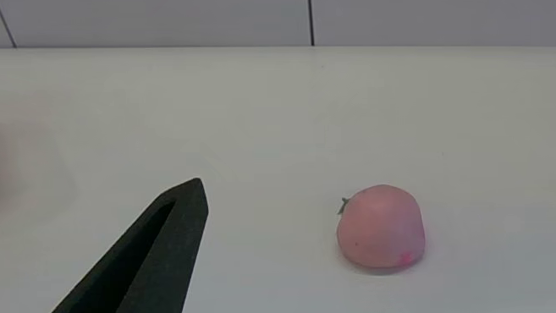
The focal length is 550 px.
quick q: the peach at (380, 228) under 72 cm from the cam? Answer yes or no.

yes

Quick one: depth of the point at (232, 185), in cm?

45.6 cm

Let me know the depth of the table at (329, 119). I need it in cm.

53.5 cm

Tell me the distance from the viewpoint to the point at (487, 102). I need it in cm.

53.6 cm

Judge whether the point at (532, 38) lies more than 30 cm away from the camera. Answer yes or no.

yes

